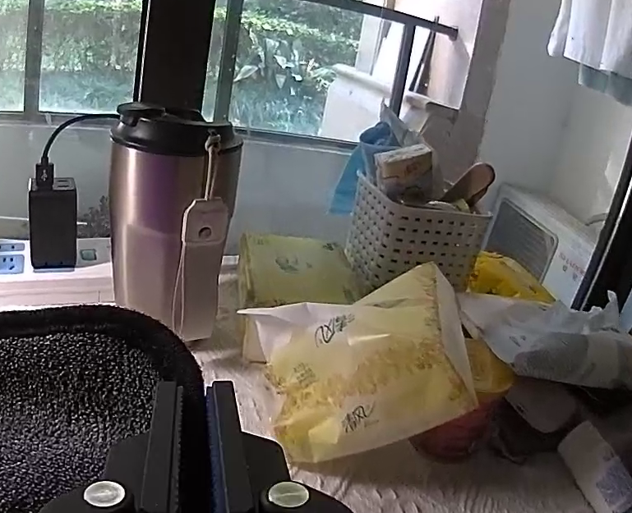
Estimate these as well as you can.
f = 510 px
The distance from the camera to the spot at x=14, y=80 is 177 centimeters.
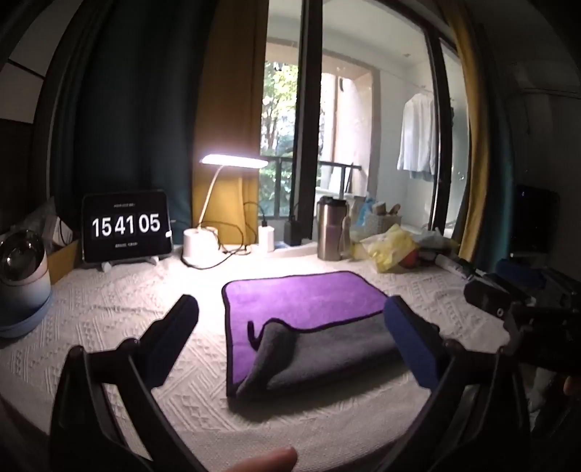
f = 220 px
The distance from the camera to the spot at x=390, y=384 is 20 centimeters.
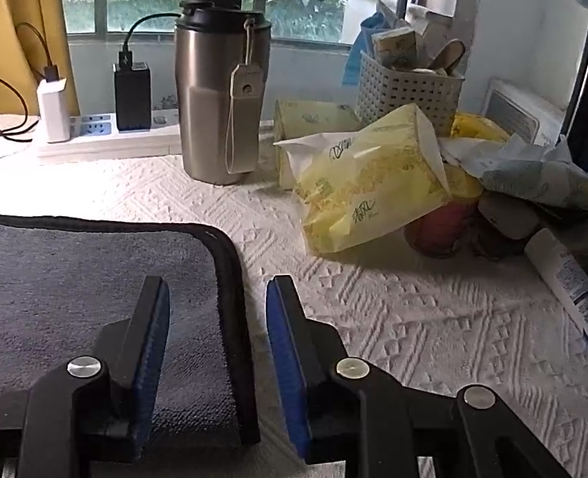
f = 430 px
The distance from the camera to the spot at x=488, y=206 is 38 centimeters.
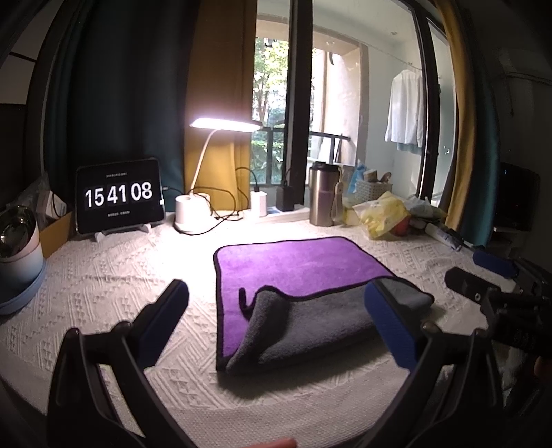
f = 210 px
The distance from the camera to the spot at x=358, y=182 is 66 centimeters.
